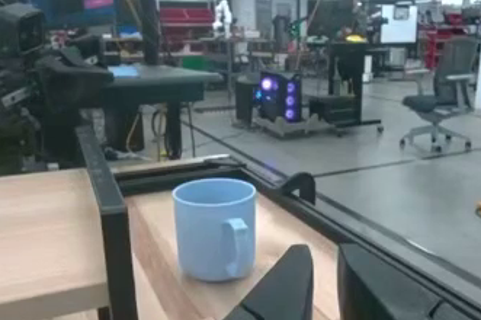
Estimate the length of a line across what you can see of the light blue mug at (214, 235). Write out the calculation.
True size ≈ 11.5 cm
Edge pixels: (214, 179), (214, 281)
Apparent size = 281 - 179 = 102 px
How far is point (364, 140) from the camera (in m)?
4.76
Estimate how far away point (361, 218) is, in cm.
285.2
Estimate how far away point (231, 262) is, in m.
0.46
